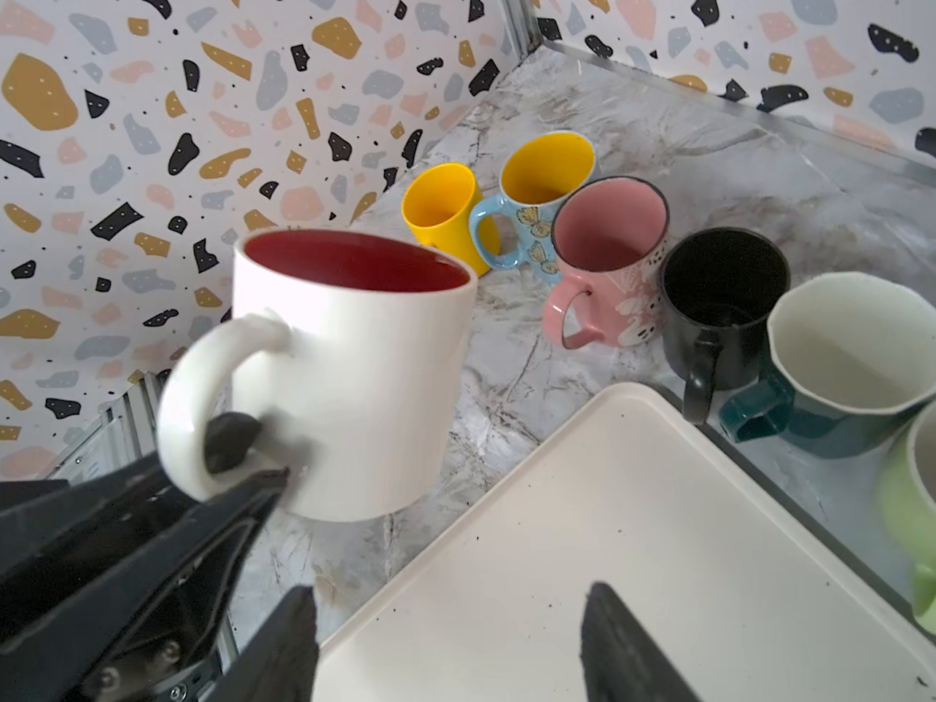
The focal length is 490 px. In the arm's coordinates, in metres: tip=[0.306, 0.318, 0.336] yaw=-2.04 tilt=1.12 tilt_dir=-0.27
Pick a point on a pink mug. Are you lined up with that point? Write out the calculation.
Pink mug: pixel (613, 217)
Where the gripper would land if lowered straight down: (618, 672)
Offset right in the picture ≈ 0.065 m
Offset up in the picture ≈ 0.296 m
Picture right, in the arm's axes = (cos(yaw), sin(yaw)) = (cos(-2.04), sin(-2.04)) = (-0.452, -0.892)
Picture up, in the arm's axes = (-sin(yaw), cos(yaw)) = (0.892, -0.452)
Move = offset right * picture right + offset up * picture up = 0.065 * (-0.452, -0.892) + 0.296 * (0.892, -0.452) = (0.235, -0.192) m
Target = tip + move = (0.306, 0.318) + (0.235, -0.192) = (0.541, 0.126) m
Distance to move = sqrt(0.235^2 + (-0.192)^2) = 0.303 m
Lined up (within 0.02 m)? 0.303 >= 0.02, so no
